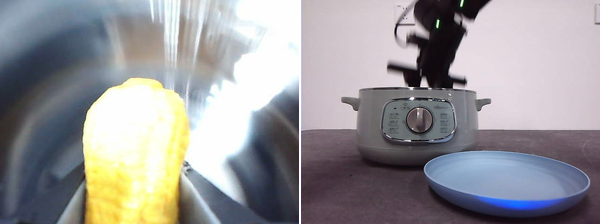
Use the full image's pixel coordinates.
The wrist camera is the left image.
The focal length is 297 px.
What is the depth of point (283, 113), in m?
0.16
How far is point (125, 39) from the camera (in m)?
0.17
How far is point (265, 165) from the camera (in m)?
0.18
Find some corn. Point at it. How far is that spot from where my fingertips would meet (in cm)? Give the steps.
Where the fingertips would meet: at (134, 166), depth ≈ 13.4 cm
Corn: at (135, 169), depth ≈ 9.4 cm
Ahead = object depth − fingertip depth = 9.4 − 13.4 = -4.0 cm
Right of the fingertips ≈ 0.1 cm
Down from the fingertips ≈ -0.7 cm
Straight-line distance = √(ahead² + right² + down²) = √((-4.0)² + 0.1² + (-0.7)²) = 4.1 cm
